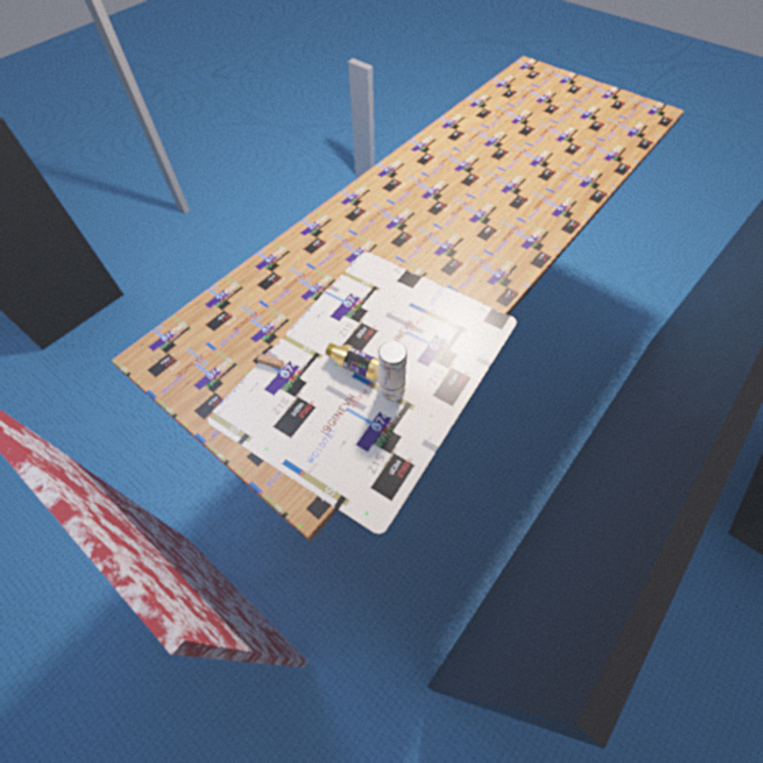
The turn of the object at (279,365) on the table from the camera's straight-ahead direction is 71°.
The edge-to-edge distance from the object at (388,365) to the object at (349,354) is 0.5in.
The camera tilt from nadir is 32°.
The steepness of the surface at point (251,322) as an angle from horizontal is 0°.
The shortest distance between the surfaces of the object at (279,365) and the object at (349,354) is 3.4in.
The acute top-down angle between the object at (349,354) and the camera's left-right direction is 28°.
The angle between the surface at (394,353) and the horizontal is 1°.
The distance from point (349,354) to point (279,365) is 5.8in.
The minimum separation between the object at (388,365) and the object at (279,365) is 8.1in.
